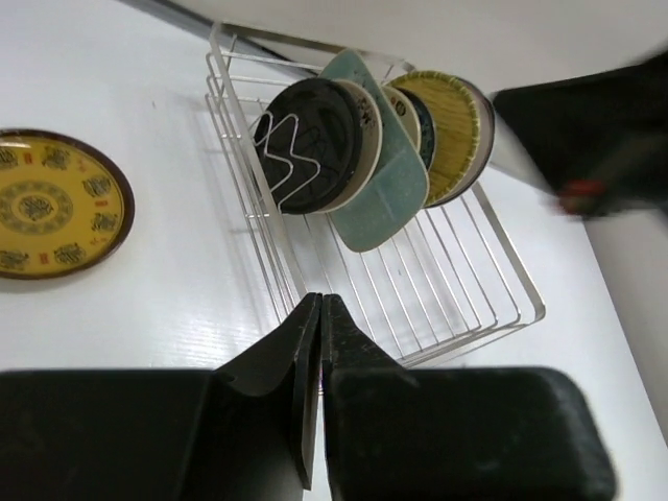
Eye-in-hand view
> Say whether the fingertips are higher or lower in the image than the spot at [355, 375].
higher
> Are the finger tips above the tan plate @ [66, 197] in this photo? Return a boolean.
false
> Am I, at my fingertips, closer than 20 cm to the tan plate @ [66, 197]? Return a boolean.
false
